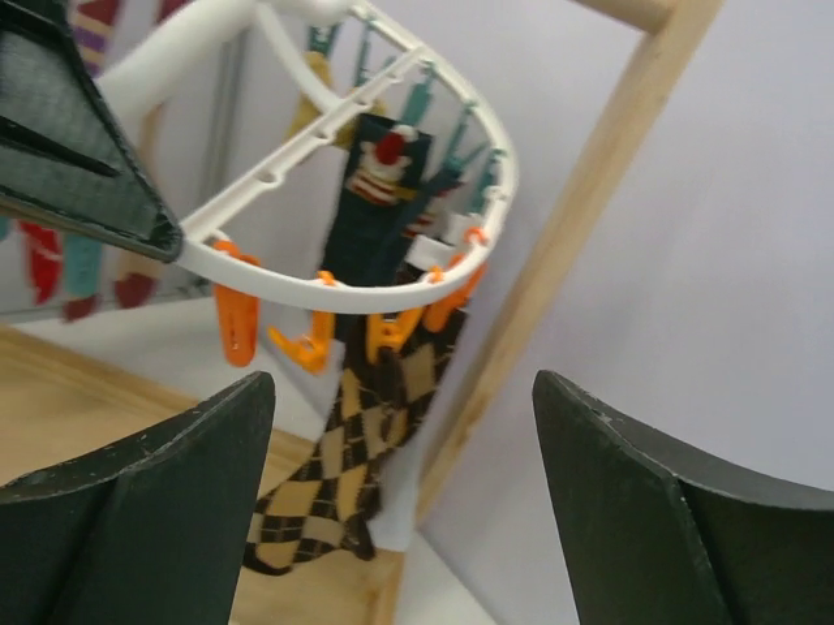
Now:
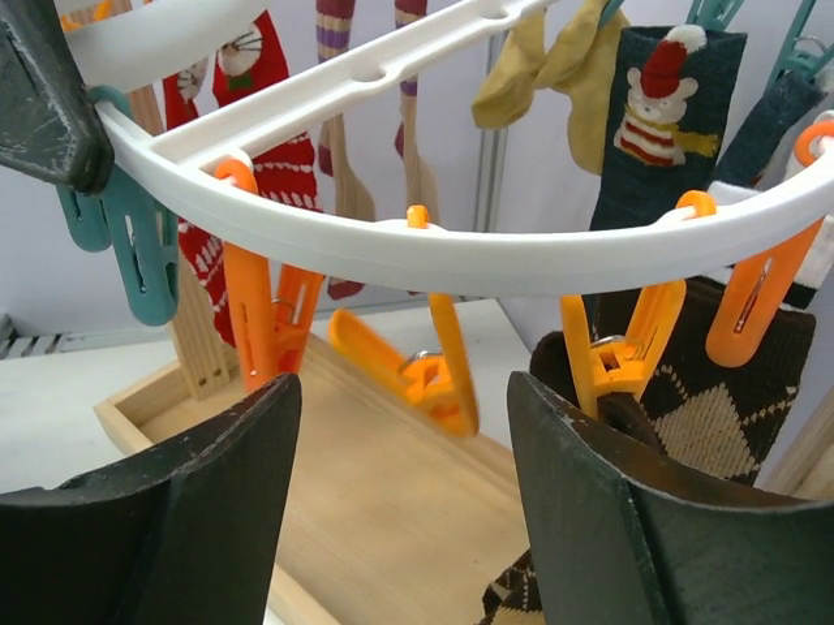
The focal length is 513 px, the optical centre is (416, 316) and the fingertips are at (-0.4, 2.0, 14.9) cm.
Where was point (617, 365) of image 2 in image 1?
[390, 333]
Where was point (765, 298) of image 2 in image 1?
[451, 305]
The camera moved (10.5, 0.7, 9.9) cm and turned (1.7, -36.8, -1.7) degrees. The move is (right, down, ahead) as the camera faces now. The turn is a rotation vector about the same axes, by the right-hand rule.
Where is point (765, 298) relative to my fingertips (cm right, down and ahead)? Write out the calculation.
Match in image 1: (451, 305)
Lens distortion: too large to triangulate
Estimated depth ≈ 16.0 cm
Right of the camera = (x - centre x) × depth / focal length = (765 - 416) × 16.0 / 513 = 10.9 cm
Down from the camera = (y - centre y) × depth / focal length = (298 - 316) × 16.0 / 513 = -0.6 cm
From the fingertips = (right, down, depth) - fingertips = (10.9, -0.6, 16.0) - (-0.4, 2.0, 14.9) = (11.3, -2.6, 1.1) cm
Would the fingertips close on that exact spot? no
